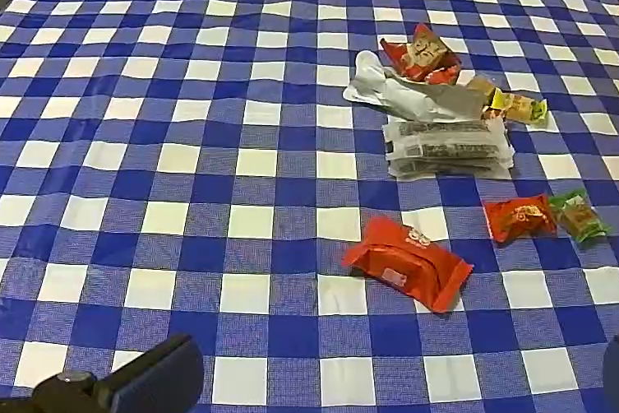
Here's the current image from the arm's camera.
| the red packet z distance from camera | 34.0 cm |
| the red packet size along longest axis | 6.4 cm |
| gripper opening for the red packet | 3.5 cm |
